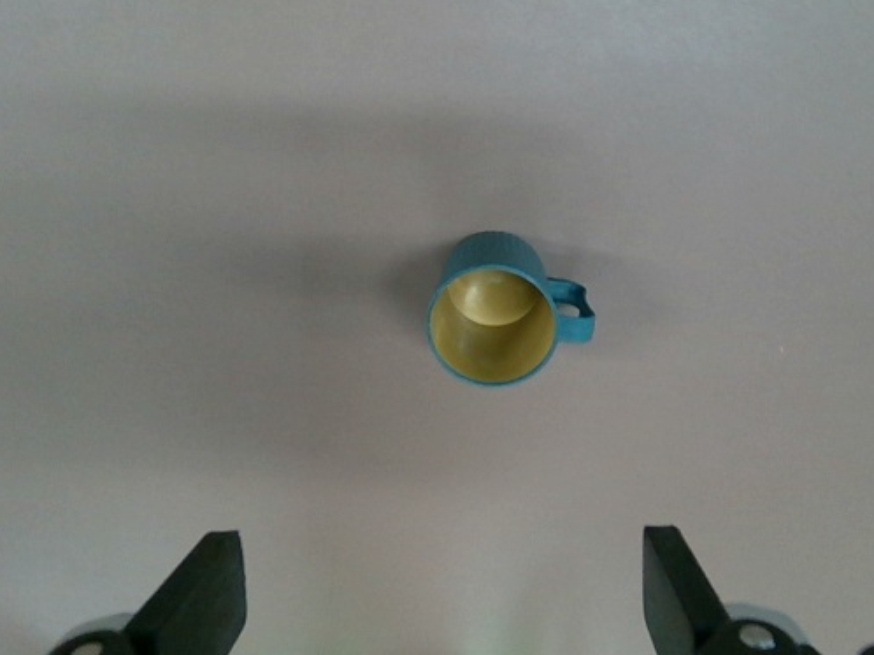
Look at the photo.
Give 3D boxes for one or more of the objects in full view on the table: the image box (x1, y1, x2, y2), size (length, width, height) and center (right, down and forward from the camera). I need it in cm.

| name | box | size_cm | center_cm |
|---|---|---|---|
| blue mug | [428, 232, 595, 386] | [10.3, 9.1, 7.2] | [4.6, -2.1, 47.1] |

